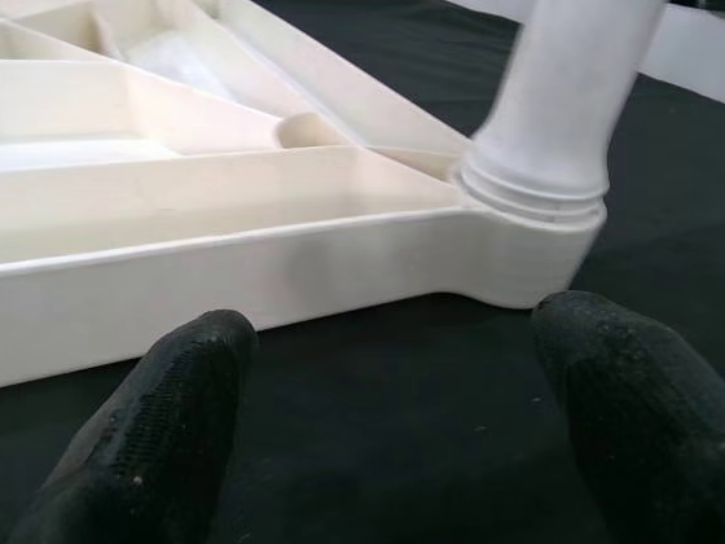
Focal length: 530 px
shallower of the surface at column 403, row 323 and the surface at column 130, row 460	The surface at column 130, row 460
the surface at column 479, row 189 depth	0.173 m
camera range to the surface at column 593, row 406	0.077 m
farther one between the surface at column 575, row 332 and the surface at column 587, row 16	The surface at column 587, row 16
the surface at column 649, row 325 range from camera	0.077 m
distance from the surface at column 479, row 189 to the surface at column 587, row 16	0.057 m
